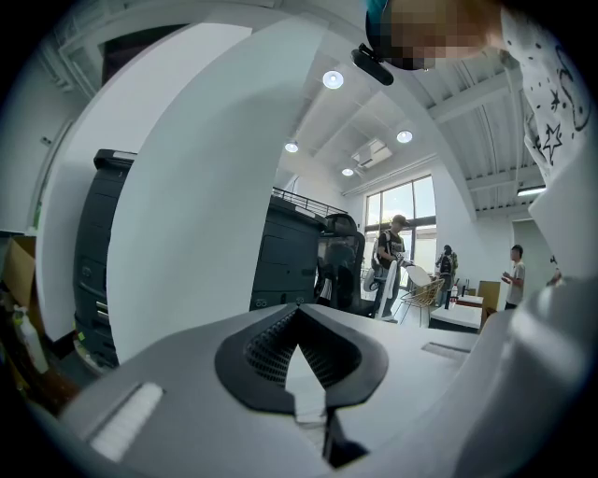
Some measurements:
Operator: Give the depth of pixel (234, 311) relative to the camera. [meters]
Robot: 0.154 meters
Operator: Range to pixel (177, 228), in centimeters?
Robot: 13.2 centimeters
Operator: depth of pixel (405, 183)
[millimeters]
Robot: 4719 millimeters
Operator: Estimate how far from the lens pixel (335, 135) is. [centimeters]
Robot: 470.6 centimeters
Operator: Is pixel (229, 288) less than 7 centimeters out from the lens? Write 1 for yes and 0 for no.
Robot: 0
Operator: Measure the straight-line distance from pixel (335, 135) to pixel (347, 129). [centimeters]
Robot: 49.6 centimeters
